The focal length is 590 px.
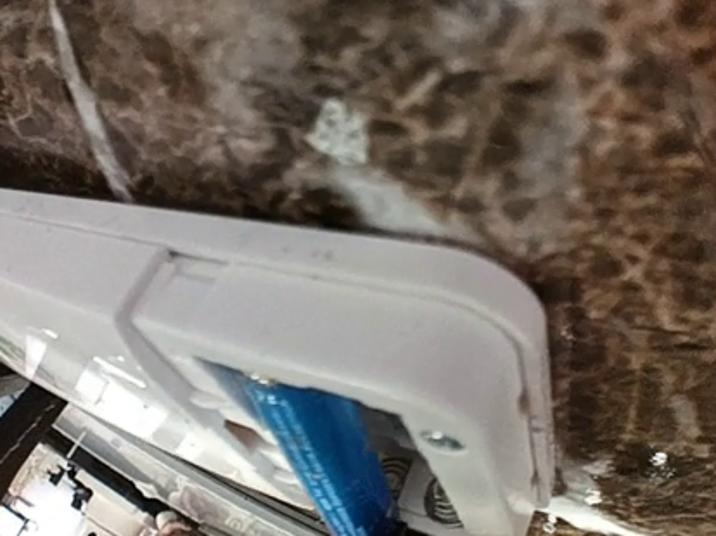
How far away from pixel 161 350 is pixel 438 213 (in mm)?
30

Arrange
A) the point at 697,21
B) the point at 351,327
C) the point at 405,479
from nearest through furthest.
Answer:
the point at 697,21, the point at 351,327, the point at 405,479

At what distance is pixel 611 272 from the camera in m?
0.042

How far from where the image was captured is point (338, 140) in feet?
0.146

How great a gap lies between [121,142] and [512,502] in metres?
0.057

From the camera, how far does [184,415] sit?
0.068 m

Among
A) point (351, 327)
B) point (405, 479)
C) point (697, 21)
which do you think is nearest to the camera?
point (697, 21)

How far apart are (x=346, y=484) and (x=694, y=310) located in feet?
0.140

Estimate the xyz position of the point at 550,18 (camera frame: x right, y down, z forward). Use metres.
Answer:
(0.010, -0.013, 0.029)

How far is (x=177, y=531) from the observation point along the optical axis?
87.3 centimetres

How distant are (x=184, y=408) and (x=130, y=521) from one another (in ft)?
3.324

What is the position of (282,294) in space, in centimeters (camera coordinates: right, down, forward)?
(-0.6, 0.2, 5.0)

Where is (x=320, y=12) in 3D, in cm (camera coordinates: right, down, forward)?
(-0.3, -1.6, 3.6)

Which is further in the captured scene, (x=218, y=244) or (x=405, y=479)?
(x=405, y=479)

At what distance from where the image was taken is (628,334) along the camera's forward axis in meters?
0.047

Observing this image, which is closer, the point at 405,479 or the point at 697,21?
the point at 697,21

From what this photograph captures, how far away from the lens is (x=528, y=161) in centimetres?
3.8

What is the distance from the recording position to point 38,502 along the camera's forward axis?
2649 millimetres

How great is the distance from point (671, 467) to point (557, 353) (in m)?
0.026

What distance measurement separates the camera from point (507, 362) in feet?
0.148

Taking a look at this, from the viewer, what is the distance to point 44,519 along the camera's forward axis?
262.0cm
